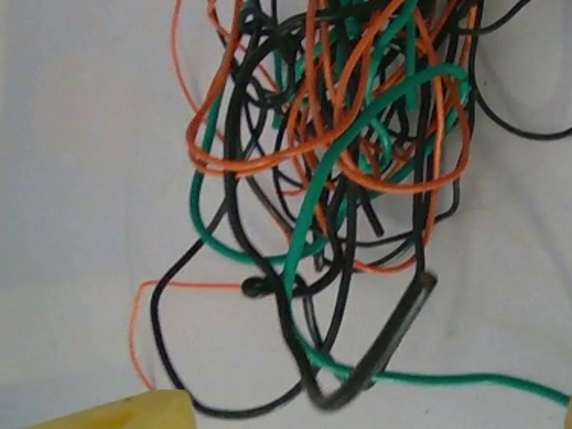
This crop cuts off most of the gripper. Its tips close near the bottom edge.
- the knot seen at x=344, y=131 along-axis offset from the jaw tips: 72mm.
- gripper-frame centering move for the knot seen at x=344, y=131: Left 9mm, up 22mm.
